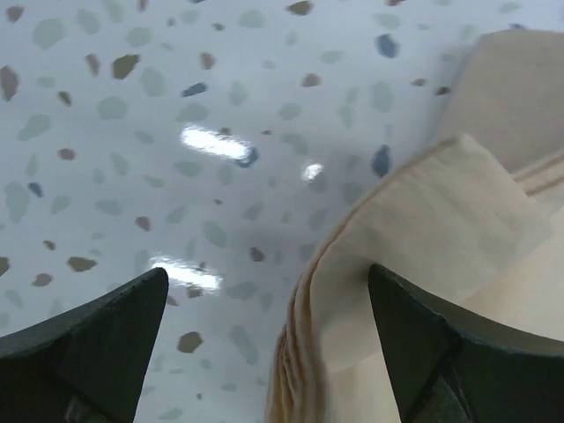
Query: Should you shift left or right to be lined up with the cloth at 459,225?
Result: Right, that's it.
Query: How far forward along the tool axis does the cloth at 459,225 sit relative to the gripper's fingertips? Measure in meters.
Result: Close to 0.016m.
